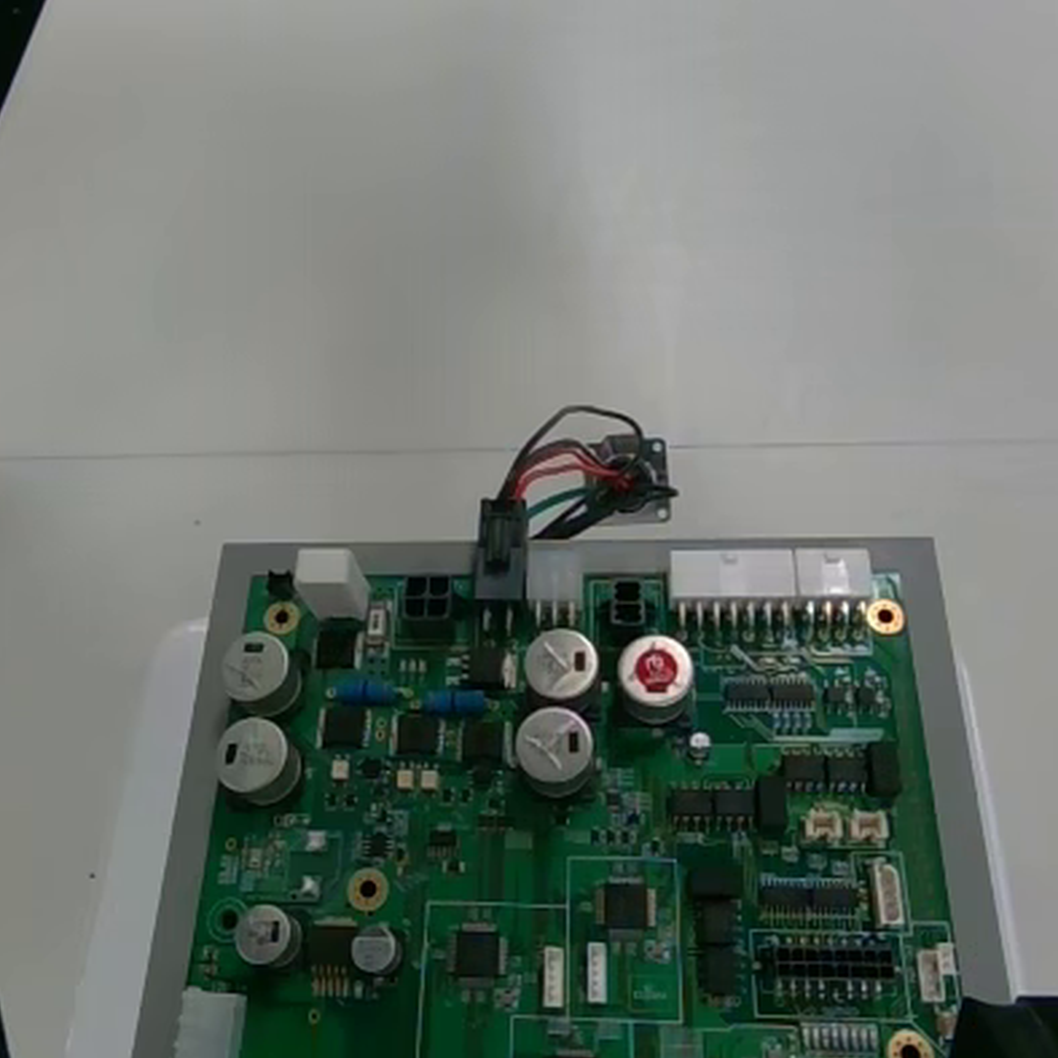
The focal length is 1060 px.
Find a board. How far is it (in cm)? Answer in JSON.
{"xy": [726, 946], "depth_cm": 23.6}
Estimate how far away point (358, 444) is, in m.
0.487
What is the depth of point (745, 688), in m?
0.263
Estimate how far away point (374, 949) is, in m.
0.237
